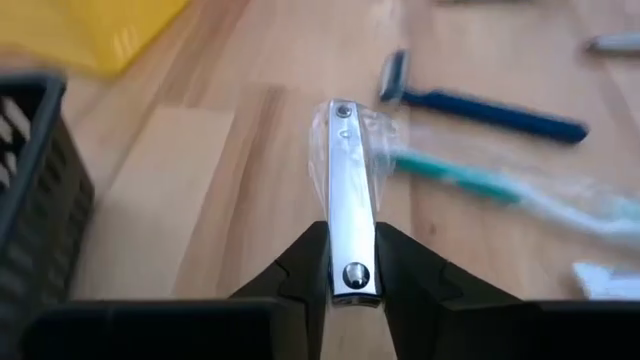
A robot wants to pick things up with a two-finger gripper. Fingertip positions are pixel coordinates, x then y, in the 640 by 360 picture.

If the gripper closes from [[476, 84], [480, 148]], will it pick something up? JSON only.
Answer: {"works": true}

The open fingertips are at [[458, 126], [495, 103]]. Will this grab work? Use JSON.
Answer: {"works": false, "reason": "slips"}

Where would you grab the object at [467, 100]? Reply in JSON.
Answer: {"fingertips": [[476, 94], [479, 136]]}

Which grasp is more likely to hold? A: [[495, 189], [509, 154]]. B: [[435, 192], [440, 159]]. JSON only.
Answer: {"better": "B", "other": "finger_hits_object"}

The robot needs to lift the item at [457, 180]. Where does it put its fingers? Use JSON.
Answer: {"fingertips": [[451, 206], [459, 155]]}

